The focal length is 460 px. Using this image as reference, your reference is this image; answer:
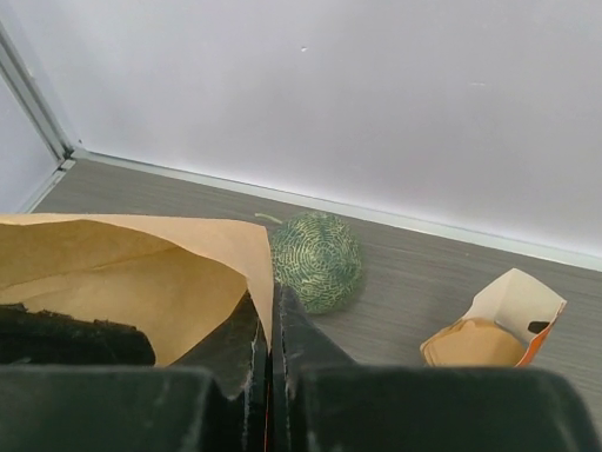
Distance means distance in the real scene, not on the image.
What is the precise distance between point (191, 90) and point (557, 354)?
1.863ft

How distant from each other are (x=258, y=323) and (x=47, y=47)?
0.731 m

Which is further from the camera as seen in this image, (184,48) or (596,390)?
(184,48)

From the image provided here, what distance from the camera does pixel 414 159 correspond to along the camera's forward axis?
1.983 ft

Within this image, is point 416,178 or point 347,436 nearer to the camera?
point 347,436

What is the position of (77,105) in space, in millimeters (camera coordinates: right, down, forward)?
(-371, -199, 747)

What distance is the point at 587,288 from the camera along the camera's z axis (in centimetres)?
58.0

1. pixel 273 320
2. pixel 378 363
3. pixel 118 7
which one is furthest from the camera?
pixel 118 7

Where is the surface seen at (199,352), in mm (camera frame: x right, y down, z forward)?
(-20, 24, 87)

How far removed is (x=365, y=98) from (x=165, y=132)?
1.098ft

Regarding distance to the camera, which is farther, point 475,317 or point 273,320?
point 475,317

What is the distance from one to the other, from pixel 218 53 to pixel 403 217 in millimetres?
339

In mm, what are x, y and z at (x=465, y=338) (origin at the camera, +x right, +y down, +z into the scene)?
(160, 110, 455)

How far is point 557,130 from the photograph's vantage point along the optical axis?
510 mm

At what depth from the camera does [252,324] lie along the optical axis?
105 millimetres

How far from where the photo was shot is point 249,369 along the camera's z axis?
3.10 inches

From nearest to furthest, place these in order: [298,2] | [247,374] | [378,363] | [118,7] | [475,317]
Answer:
[247,374], [475,317], [298,2], [378,363], [118,7]

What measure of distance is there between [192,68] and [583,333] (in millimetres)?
583

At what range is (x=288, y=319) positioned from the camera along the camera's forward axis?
0.355ft

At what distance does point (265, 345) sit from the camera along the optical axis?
0.092 metres

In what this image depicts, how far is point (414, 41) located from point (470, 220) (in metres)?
0.273

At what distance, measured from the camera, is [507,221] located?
63.0cm

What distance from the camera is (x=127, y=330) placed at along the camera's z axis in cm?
13.3
